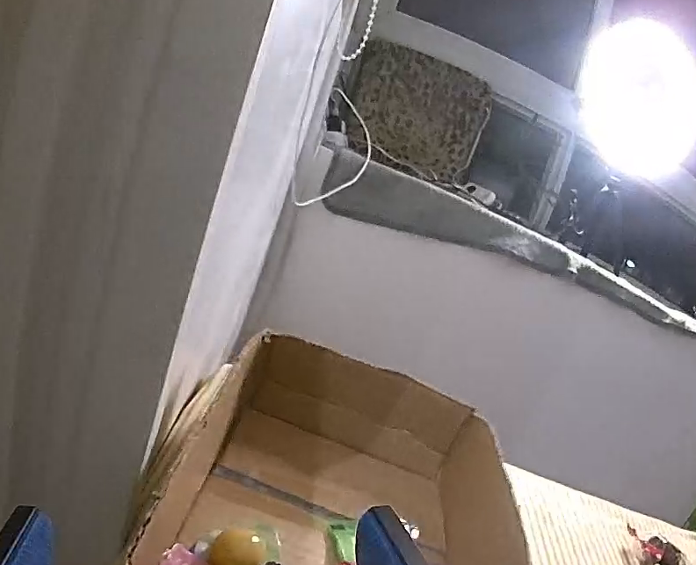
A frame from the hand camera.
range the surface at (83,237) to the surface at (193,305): 5 centimetres
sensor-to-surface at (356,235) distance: 83 centimetres
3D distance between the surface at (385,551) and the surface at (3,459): 20 centimetres
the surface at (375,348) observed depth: 87 centimetres
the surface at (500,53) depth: 145 centimetres
